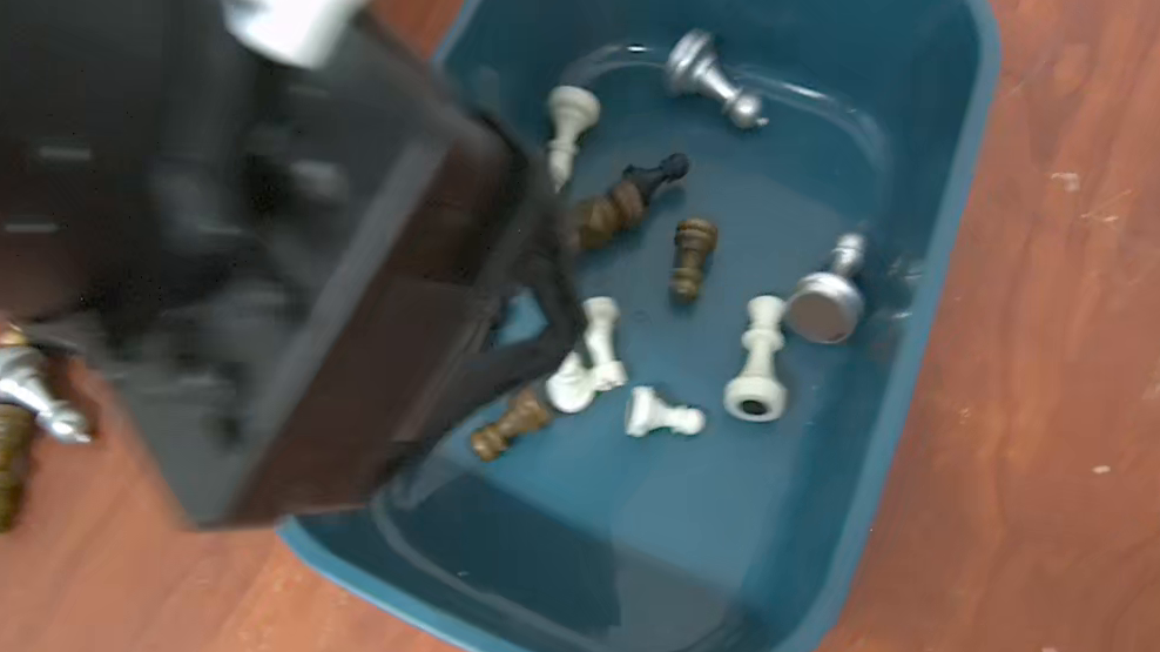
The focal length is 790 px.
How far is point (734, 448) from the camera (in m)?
0.263
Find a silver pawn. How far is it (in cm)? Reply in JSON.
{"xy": [694, 72], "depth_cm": 30.1}
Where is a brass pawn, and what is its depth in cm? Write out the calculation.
Position in the image: (530, 419)
Endpoints: (472, 447), (543, 400)
Size in the image = sqrt((543 - 472)**2 + (447 - 400)**2) = 85 px
True size ~ 2.8 cm
Distance from the camera = focal length * true size / size in the image = 790 * 2.8 / 85 = 26.0 cm
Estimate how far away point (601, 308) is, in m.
0.275
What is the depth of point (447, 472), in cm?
26.8
